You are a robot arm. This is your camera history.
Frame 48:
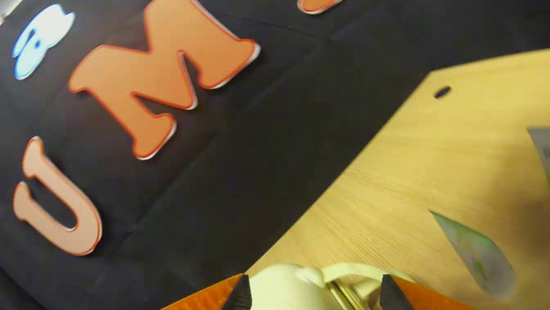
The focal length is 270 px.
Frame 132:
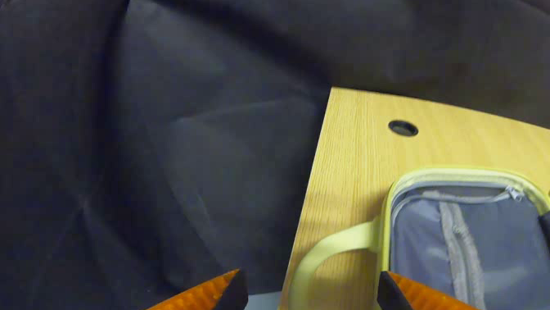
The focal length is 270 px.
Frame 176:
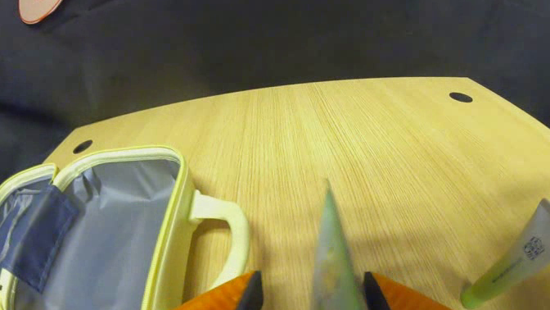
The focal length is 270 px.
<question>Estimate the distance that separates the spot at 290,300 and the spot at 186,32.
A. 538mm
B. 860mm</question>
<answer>A.</answer>
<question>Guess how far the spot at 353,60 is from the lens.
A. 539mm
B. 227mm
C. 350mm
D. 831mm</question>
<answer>A.</answer>
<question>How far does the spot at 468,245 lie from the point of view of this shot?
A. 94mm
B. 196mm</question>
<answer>B.</answer>
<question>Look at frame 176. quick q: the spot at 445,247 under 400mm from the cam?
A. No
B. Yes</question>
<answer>B.</answer>
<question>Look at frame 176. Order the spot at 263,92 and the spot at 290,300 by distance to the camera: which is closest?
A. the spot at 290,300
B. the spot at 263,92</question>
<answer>A.</answer>
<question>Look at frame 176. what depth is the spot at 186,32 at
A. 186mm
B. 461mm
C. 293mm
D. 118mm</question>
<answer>B.</answer>
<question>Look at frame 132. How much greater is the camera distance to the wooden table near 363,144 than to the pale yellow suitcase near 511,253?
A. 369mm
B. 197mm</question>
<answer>B.</answer>
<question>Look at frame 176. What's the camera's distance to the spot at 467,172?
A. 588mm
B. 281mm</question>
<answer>B.</answer>
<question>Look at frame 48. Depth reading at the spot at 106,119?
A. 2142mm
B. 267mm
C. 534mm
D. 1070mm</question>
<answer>C.</answer>
